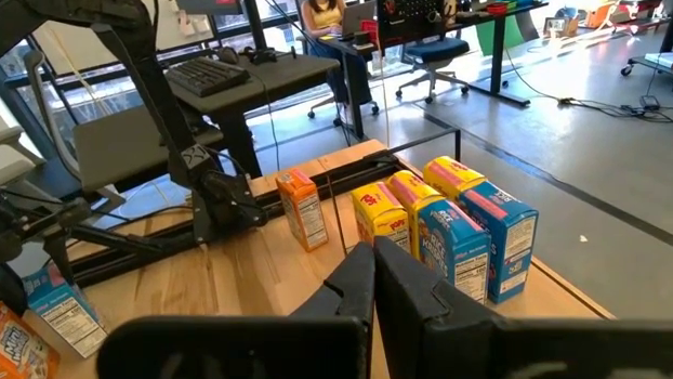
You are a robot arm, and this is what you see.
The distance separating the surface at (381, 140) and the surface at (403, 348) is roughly 2.91 metres.
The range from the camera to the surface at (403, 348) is 0.07 metres.
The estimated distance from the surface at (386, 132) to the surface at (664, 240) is 1.94 metres.
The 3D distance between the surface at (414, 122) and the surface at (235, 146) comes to 2.35 metres.
